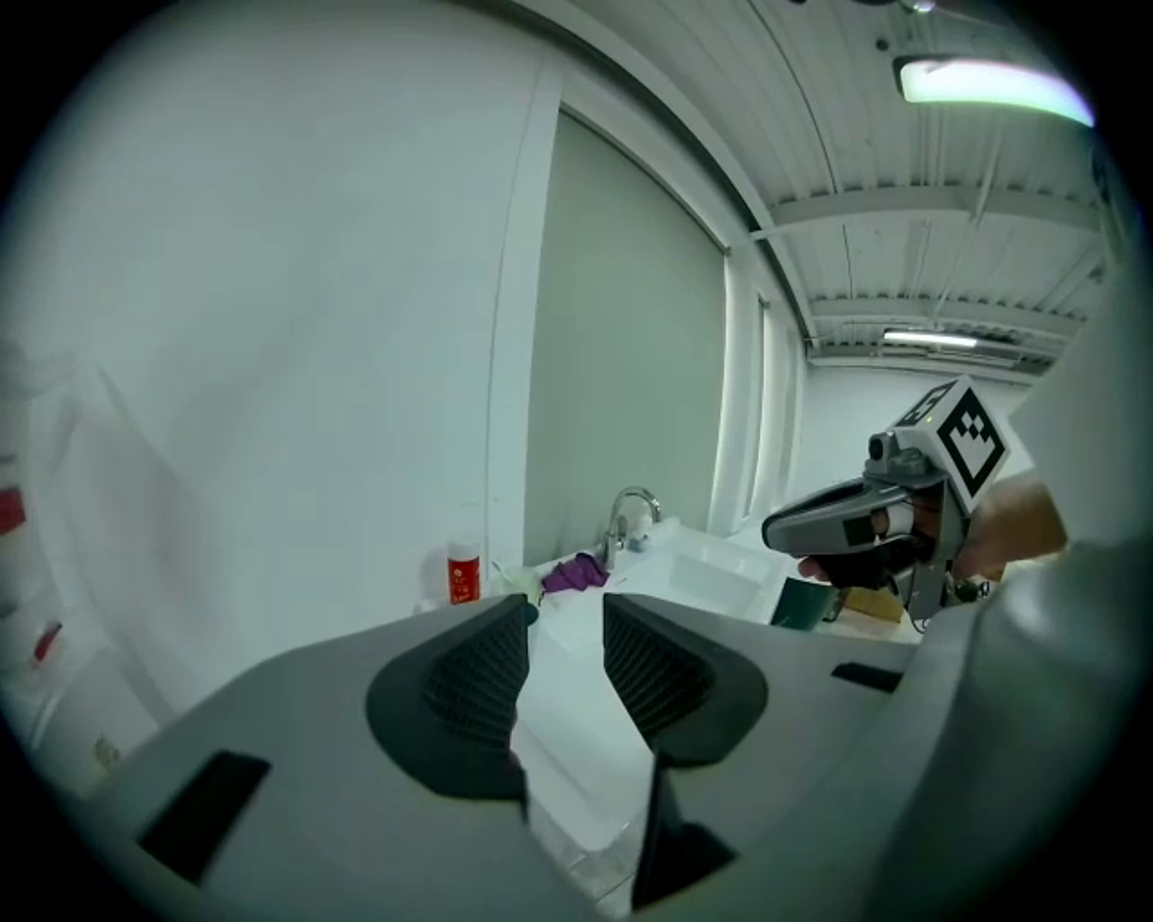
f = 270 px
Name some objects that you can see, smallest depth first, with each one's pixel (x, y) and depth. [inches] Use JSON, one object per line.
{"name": "red bottle", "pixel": [463, 571], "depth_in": 17.2}
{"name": "purple cloth", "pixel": [582, 571], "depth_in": 26.4}
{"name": "silver faucet", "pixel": [613, 541], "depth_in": 29.4}

